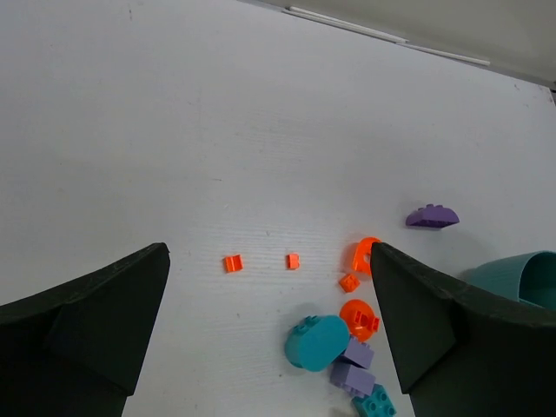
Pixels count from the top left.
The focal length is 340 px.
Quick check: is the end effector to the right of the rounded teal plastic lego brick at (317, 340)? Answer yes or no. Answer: No
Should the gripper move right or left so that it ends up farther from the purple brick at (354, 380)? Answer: Left
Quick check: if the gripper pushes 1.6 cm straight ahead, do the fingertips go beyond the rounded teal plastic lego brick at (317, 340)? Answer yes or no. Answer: No
